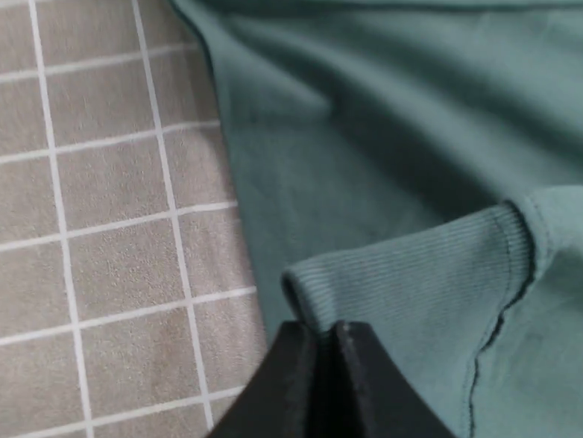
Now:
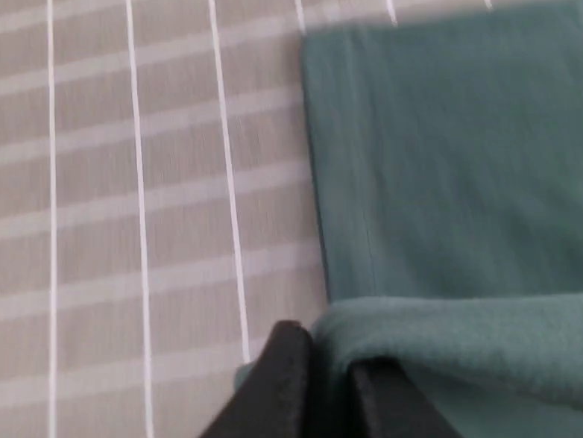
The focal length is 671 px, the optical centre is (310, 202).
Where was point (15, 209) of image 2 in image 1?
out of view
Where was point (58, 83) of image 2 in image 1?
out of view
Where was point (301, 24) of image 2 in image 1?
out of view
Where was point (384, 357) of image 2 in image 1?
on the gripper
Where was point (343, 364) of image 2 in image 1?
on the gripper
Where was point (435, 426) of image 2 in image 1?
on the gripper
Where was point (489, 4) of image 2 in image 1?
out of view
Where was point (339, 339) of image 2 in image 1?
on the gripper
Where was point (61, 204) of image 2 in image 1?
out of view
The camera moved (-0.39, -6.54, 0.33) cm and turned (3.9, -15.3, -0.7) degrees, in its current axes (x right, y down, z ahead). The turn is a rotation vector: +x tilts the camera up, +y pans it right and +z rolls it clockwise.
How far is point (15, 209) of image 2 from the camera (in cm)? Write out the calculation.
In image 1: out of view, so can't triangulate
Depth by eye ≈ 36.0 cm
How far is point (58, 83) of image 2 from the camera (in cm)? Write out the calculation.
In image 1: out of view, so can't triangulate
Depth by eye ≈ 37.9 cm
